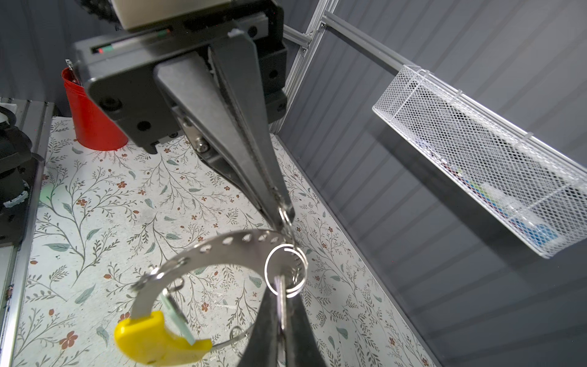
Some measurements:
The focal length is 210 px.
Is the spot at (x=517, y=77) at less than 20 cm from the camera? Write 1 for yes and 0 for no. 0
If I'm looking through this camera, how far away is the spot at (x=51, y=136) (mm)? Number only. 493
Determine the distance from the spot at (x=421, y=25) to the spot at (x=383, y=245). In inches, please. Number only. 22.5
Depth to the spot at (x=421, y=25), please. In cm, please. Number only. 52.3
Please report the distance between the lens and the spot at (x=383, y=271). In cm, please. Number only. 64.6
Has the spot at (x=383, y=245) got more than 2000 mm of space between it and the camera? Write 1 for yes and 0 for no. 0
